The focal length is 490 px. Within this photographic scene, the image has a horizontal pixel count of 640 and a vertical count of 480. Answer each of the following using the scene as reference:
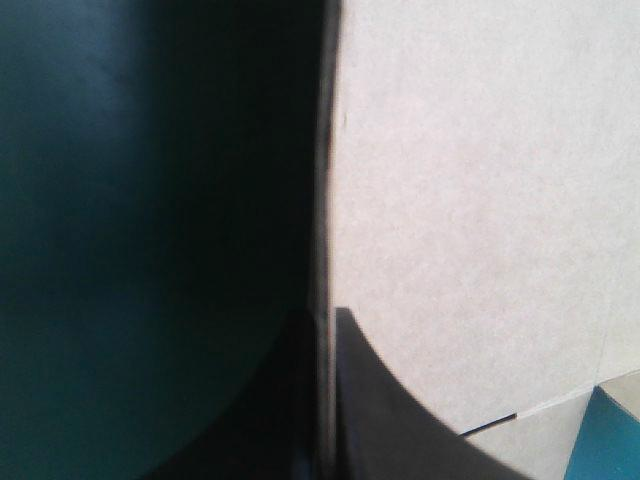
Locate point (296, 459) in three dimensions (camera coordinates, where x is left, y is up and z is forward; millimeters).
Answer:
(2, -31, 63)

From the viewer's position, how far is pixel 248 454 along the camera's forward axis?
0.210 ft

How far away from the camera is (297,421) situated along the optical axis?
7.3 cm

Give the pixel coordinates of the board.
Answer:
(480, 200)

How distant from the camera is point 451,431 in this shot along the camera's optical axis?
6.9 cm

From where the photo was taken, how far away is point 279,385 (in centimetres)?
8.3

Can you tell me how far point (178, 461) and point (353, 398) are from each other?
28 mm

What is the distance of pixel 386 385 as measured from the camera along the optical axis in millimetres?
82

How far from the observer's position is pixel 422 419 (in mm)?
72

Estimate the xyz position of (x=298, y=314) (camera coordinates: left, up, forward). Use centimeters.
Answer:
(0.4, -2.3, 11.2)

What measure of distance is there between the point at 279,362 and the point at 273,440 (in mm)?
23

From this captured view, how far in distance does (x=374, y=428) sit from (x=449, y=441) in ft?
0.033

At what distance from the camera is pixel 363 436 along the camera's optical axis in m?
0.068

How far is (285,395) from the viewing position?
8.0 centimetres
